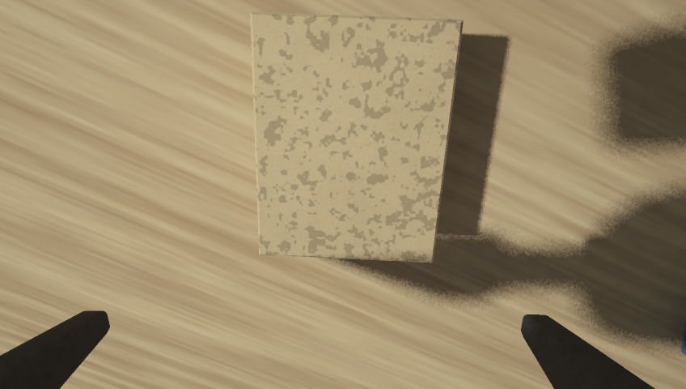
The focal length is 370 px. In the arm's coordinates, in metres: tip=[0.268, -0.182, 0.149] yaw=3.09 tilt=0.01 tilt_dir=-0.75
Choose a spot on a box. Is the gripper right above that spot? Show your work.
Box: at (351, 133)
Where the gripper would land: (328, 228)
Offset right in the image ≈ 0.010 m
Offset up in the image ≈ 0.045 m
Image right, in the arm's axes = (cos(yaw), sin(yaw)) = (cos(3.09), sin(3.09)) = (-0.999, 0.052)
Image up, in the arm's axes = (-sin(yaw), cos(yaw)) = (-0.052, -0.999)
Move = offset right × image right + offset up × image up = 0.010 × (-0.999, 0.052) + 0.045 × (-0.052, -0.999) = (-0.012, -0.044) m
Target = tip + move = (0.268, -0.182) + (-0.012, -0.044) = (0.256, -0.226) m
Distance to move = √((-0.012)² + (-0.044)²) = 0.046 m
Lined up (within 0.02 m)? 0.046 ≥ 0.02, so no
